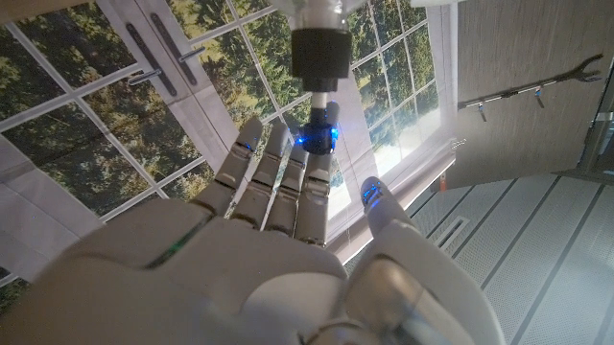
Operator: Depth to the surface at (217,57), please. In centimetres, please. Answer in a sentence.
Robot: The distance between the lens and the surface at (217,57) is 46.4 cm.
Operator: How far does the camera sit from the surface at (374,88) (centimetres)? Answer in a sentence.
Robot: The surface at (374,88) appears at a camera distance of 70.4 cm.
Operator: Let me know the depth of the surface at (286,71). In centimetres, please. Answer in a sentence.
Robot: Measured from the camera, the surface at (286,71) is 54.8 cm away.
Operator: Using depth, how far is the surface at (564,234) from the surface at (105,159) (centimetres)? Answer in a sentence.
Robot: The distance of the surface at (564,234) from the surface at (105,159) is about 209.6 cm.
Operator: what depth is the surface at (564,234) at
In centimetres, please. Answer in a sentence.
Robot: The distance between the lens and the surface at (564,234) is 125.9 cm.
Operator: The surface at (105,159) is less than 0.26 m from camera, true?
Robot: No
